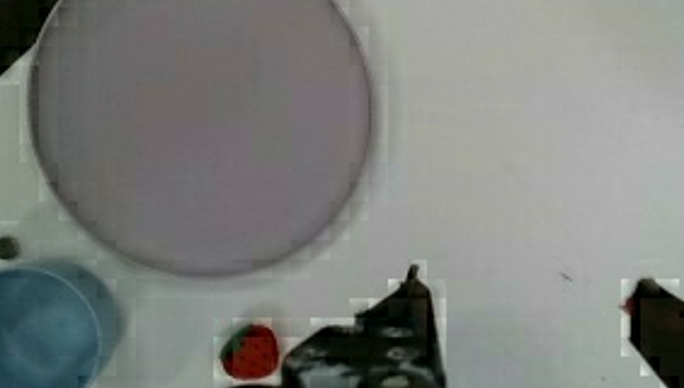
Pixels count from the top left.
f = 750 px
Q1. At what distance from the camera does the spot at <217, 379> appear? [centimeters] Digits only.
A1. 54.8

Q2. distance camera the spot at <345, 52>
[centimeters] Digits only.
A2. 53.0

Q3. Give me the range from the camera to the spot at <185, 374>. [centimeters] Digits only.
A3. 55.0

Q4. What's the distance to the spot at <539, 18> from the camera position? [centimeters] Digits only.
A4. 54.0

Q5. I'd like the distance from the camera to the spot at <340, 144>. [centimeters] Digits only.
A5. 53.4

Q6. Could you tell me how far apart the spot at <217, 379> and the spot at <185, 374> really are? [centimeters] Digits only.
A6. 2.3

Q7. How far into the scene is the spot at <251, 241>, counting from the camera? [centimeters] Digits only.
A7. 53.2

